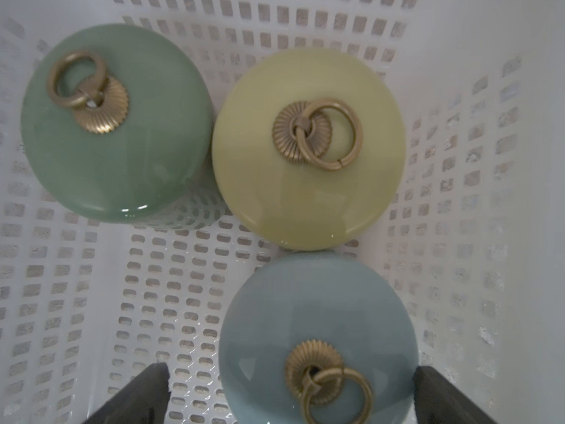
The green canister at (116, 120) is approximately 7.8 cm in width.
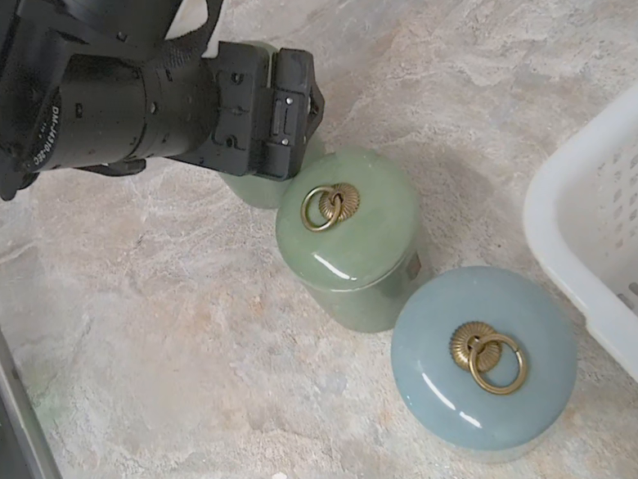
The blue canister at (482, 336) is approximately 8.0 cm in width.
